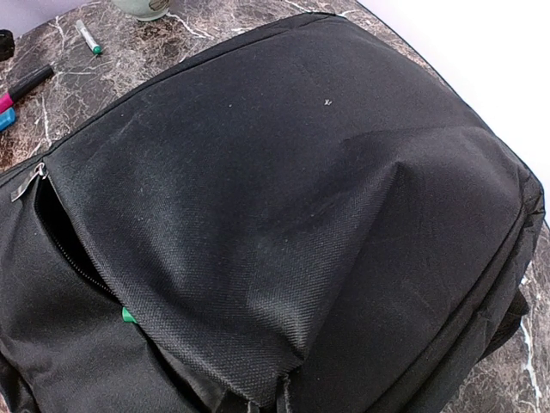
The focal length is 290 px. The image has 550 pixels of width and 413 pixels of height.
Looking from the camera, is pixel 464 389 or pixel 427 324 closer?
pixel 427 324

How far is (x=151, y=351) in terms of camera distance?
5.60 inches

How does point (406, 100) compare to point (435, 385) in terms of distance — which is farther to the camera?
point (406, 100)

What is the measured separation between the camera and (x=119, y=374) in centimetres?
13.5

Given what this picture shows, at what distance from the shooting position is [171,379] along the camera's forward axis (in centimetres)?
13.4

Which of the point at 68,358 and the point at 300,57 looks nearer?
the point at 68,358

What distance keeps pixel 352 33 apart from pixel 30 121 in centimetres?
38.2

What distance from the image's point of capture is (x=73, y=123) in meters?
0.279

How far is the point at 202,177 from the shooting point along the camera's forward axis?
142 millimetres

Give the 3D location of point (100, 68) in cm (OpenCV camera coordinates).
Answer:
(-22.1, -18.3, 31.8)

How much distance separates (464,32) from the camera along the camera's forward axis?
30.1cm

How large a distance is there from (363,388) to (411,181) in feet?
0.346

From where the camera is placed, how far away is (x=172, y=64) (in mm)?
319

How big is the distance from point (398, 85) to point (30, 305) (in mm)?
285

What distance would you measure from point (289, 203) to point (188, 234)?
0.048 meters

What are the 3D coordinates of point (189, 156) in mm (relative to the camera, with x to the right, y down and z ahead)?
(-40, -26, 148)

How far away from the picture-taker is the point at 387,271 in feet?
0.416
